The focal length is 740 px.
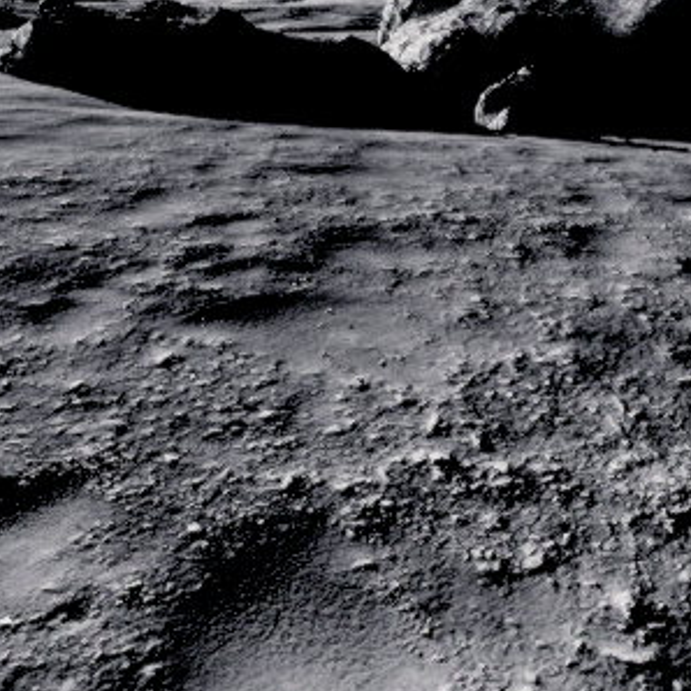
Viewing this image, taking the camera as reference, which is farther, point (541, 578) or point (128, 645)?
point (541, 578)

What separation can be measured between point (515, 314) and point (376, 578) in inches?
113

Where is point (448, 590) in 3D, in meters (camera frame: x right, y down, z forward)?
(0.37, 0.94, 2.94)

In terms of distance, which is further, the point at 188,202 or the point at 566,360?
the point at 188,202

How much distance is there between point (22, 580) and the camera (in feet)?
8.83

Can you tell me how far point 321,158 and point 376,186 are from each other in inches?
54.9

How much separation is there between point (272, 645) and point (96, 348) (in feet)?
7.92

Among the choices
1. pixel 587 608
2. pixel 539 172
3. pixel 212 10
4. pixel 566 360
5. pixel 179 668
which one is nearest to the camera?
pixel 179 668

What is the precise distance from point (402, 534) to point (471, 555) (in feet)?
0.94

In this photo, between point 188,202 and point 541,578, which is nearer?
point 541,578

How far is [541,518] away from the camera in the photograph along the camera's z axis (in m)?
3.40

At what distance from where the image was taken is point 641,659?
276 centimetres

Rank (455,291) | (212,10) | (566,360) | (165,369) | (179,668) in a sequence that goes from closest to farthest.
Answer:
(179,668) → (165,369) → (566,360) → (455,291) → (212,10)

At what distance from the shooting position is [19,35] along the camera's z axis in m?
15.9

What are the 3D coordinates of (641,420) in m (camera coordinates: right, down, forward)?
(1.53, 0.40, 4.23)

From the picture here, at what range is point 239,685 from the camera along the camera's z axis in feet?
7.97

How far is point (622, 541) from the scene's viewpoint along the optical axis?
3318 millimetres

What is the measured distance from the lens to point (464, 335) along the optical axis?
16.4 feet

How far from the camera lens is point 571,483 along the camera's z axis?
365 cm

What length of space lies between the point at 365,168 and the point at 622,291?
398 cm

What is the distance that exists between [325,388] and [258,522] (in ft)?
3.97

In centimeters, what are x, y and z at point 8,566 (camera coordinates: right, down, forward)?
(-133, 87, 274)

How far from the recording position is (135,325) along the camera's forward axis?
4687 mm
